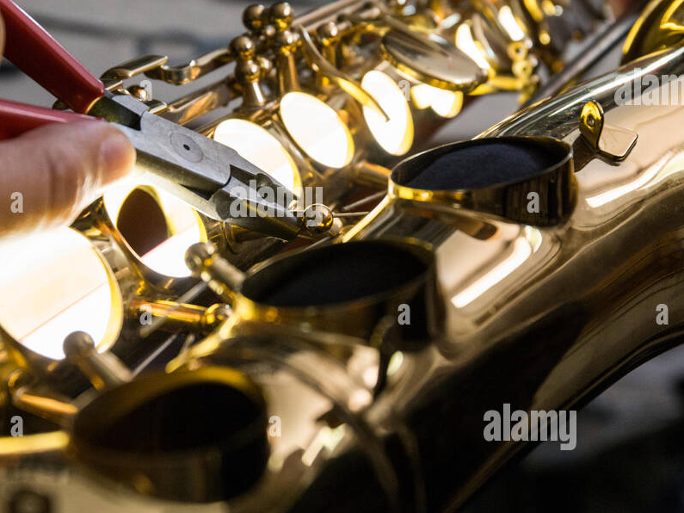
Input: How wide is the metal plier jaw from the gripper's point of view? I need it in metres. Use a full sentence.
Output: The true width of the metal plier jaw is 0.018m.
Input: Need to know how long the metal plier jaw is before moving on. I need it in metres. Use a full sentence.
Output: The longest side of the metal plier jaw is approximately 0.066m.
